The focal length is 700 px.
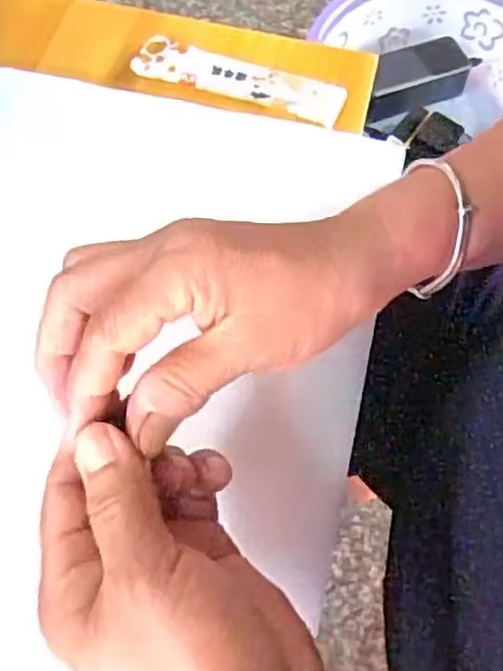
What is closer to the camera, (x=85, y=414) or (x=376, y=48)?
(x=85, y=414)

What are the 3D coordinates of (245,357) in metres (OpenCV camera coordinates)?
(-0.002, 0.007, 0.260)

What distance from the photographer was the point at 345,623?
0.807 m

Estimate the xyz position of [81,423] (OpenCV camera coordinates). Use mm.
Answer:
(-59, 29, 262)

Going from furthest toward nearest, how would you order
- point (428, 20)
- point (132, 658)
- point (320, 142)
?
point (428, 20), point (320, 142), point (132, 658)

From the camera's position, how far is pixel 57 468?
0.276 meters

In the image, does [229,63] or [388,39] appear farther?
[388,39]

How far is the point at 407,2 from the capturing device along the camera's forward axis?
731 mm

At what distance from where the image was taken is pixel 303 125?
0.416 metres

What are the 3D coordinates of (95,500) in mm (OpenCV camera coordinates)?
(-51, 53, 253)

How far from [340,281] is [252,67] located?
22.3cm

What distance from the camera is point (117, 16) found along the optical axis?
46.3 centimetres

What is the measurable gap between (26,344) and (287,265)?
0.604 feet

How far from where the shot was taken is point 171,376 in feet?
0.852

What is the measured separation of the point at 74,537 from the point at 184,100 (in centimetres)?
26.8

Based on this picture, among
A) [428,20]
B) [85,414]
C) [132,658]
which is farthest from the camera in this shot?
[428,20]

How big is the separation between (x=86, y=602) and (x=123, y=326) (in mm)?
87

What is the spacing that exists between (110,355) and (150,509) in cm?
5.3

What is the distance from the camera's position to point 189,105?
42.4cm

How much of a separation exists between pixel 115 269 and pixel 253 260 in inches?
2.10

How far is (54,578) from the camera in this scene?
255 millimetres

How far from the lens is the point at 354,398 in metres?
0.353

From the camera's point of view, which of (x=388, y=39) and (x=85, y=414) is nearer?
(x=85, y=414)
